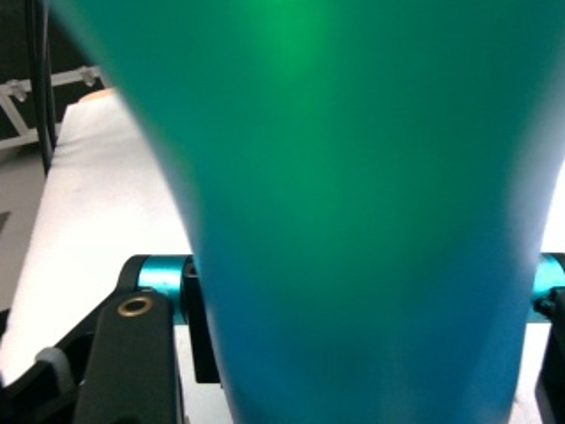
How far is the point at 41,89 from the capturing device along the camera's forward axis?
311 mm

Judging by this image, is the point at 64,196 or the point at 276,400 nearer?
the point at 276,400

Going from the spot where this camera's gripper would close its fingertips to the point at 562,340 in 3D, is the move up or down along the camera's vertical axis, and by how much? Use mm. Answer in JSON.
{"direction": "down", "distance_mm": 16}

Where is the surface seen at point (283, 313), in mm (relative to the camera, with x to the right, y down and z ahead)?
(0, 16, 60)

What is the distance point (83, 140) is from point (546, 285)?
34.9 centimetres

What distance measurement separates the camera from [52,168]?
0.995 feet

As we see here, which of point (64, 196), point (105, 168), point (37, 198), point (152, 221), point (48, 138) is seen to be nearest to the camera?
point (152, 221)

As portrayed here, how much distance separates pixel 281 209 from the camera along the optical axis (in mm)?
52

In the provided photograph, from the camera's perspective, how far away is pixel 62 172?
297 millimetres

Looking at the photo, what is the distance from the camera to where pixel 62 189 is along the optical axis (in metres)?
0.276

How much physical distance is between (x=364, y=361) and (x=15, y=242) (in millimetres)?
1566

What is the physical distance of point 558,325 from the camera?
67 millimetres

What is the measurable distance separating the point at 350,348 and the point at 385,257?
0.058 feet

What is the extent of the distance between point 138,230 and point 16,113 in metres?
1.711

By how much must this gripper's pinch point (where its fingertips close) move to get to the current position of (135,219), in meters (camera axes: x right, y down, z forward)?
(-0.103, -0.001, 0.125)

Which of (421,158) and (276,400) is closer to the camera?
(421,158)

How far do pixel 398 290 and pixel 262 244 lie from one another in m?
0.021

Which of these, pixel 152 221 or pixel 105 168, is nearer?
pixel 152 221

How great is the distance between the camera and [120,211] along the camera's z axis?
246 mm

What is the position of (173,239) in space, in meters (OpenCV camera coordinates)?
(-0.060, 0.015, 0.217)

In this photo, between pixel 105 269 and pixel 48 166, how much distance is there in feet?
0.491

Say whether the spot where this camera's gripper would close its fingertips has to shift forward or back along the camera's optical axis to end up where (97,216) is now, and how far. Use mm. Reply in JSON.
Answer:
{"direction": "forward", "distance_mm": 134}

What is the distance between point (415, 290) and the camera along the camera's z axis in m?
0.054

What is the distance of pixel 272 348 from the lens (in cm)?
6.5

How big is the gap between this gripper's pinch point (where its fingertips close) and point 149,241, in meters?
0.140

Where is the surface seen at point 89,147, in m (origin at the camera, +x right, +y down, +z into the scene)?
(-0.159, -0.053, 0.323)

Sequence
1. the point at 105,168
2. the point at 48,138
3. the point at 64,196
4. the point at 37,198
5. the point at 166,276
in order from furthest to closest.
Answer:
the point at 37,198
the point at 48,138
the point at 105,168
the point at 64,196
the point at 166,276
